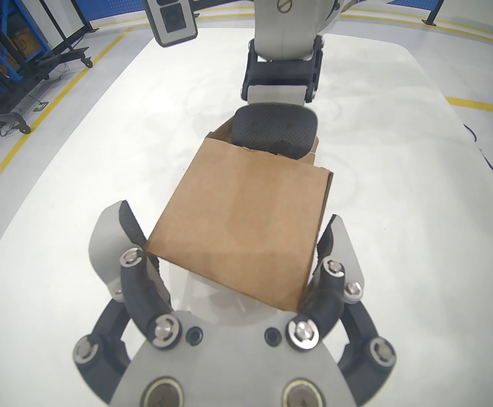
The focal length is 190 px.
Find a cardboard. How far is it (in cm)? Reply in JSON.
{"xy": [240, 221], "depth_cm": 9.9}
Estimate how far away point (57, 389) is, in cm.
12.0
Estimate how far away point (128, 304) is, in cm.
6.5
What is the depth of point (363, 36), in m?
1.659
